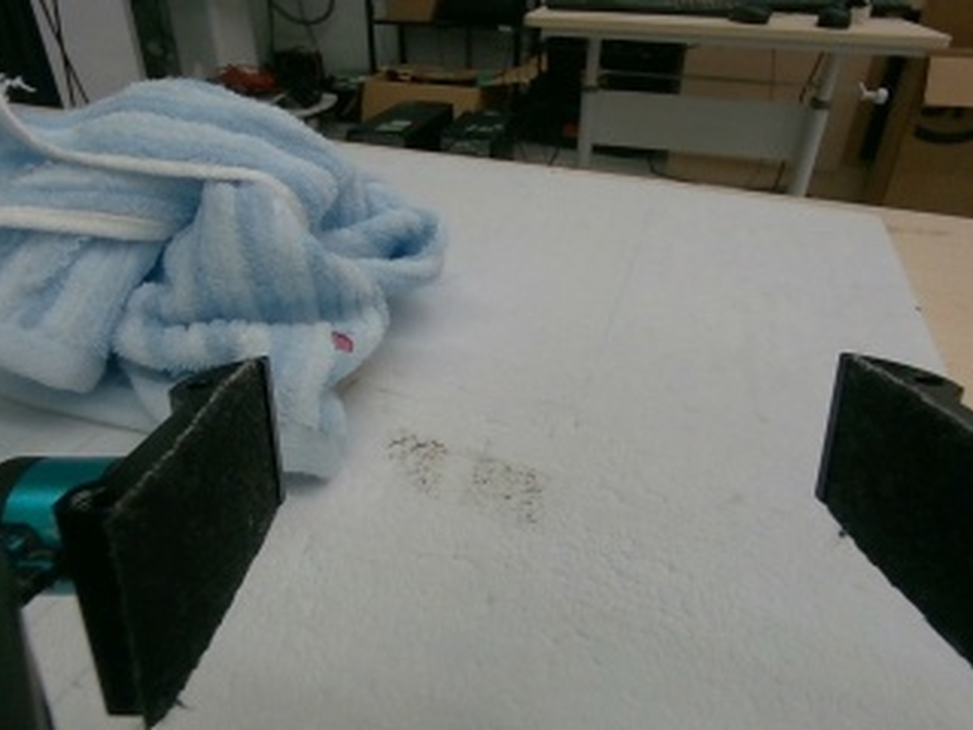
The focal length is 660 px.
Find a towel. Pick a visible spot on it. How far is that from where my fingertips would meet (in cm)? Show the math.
Where the fingertips would meet: at (532, 403), depth ≈ 11.2 cm
Towel: at (123, 260), depth ≈ 19.9 cm
Forward = object depth - fingertip depth = 19.9 - 11.2 = 8.7 cm
Right of the fingertips ≈ -11.6 cm
Down from the fingertips ≈ -3.8 cm
Distance = √(forward² + right² + down²) = √(8.7² + (-11.6)² + (-3.8)²) = 15.0 cm
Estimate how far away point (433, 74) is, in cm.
280.6
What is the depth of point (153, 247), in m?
0.203
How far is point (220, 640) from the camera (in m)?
0.144
